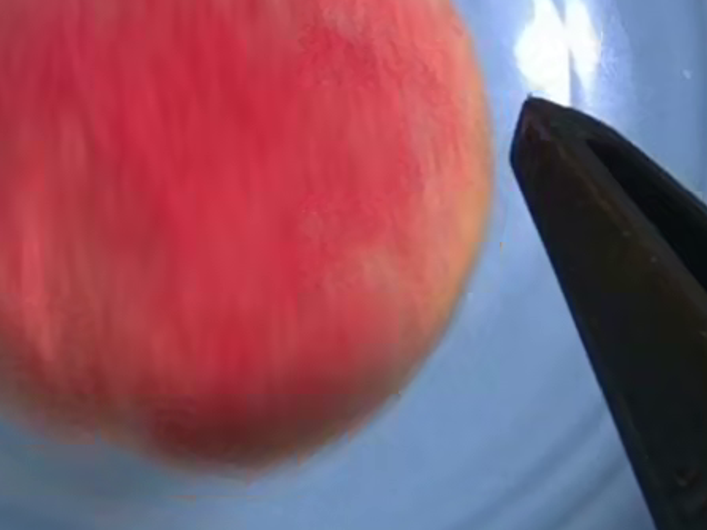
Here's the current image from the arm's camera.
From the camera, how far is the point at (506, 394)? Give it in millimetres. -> 180 mm
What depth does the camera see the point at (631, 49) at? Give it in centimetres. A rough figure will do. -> 17 cm
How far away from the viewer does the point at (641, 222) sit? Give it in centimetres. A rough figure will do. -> 11 cm
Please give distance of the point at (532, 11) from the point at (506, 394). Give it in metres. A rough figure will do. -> 0.06 m
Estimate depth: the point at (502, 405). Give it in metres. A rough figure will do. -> 0.18 m
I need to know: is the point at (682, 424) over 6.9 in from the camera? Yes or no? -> No
